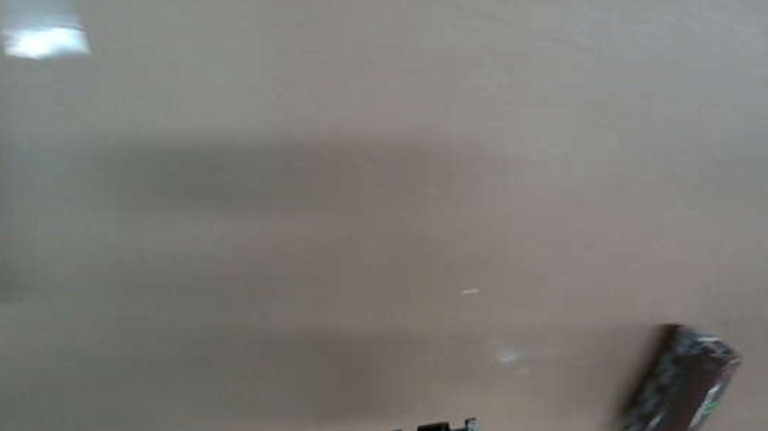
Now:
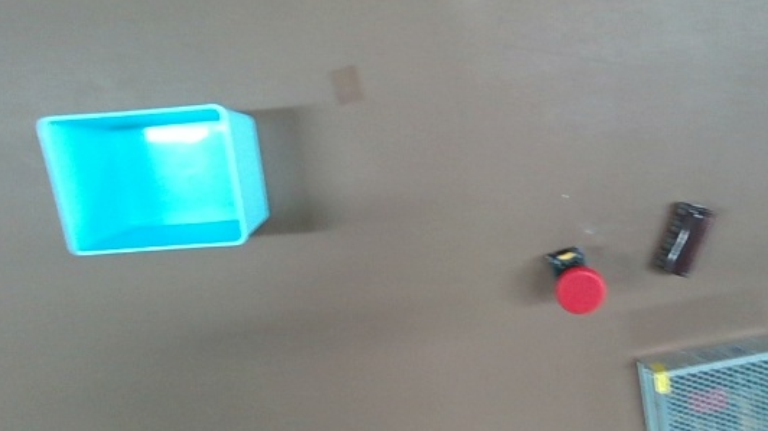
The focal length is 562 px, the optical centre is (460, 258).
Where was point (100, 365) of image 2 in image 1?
out of view
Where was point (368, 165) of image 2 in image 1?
[85, 188]
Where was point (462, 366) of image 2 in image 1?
out of view
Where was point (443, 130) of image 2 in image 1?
[239, 138]
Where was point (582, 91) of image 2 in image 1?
[522, 96]
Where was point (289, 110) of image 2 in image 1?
out of view
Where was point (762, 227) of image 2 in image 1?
out of view
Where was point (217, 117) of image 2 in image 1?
out of view
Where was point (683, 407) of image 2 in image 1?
out of view
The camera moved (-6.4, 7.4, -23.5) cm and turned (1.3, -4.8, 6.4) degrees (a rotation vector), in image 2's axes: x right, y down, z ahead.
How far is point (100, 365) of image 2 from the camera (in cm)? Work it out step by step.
In image 1: out of view, so can't triangulate
Depth ≈ 54.0 cm
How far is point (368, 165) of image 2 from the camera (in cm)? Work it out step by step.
In image 1: (85, 188)
Lens distortion: small
Without the rotation = (85, 188) rotated by (-1.3, 4.8, -6.4) degrees = (146, 242)
Shift in x = 146 − 368 = -222 px
Pixels from centre = 146 − 460 = -314 px
Depth = (focal length × move right − pixels from centre × move ahead) / shift = (562 × (-6.4) − (-314) × (-23.5)) / (-222) = (-3596.8 − 7379) / (-222) = -10975.8 / (-222) = 49.4 cm
